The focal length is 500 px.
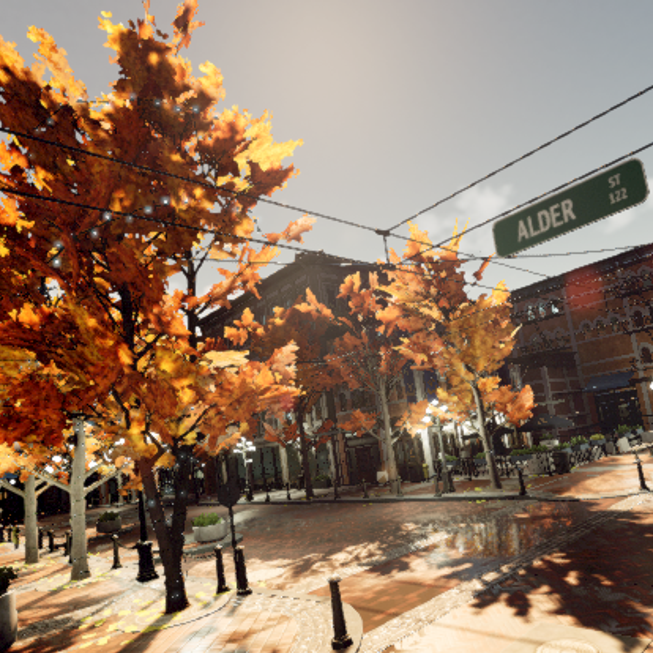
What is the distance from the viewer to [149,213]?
9.61 m

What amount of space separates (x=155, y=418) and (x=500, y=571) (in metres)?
6.44

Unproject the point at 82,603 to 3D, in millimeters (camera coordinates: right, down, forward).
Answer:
(-5051, 5832, 10591)

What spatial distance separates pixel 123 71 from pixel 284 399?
21.2ft

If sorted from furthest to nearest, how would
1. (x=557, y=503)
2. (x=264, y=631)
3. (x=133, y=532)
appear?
(x=133, y=532)
(x=557, y=503)
(x=264, y=631)

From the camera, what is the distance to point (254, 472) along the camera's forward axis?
3678cm

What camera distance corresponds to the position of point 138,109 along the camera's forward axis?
32.8ft

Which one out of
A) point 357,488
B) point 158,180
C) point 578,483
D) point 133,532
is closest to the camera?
point 158,180

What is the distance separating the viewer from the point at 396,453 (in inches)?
1041

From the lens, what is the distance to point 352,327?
872 inches

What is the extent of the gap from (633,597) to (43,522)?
42.4 m

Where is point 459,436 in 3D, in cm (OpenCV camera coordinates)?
(727, 599, 2629)

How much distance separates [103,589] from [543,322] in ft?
113

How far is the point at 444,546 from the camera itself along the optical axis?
10.9 meters

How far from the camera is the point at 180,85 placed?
996cm

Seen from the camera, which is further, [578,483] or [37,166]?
[578,483]

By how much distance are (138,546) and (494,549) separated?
8163 millimetres

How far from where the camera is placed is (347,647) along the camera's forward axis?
612 centimetres

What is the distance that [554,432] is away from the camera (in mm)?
30984

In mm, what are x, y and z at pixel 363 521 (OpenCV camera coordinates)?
(1273, 6511, 16192)

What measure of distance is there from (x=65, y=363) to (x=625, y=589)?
9.34 metres

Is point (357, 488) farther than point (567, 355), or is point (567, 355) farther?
point (567, 355)
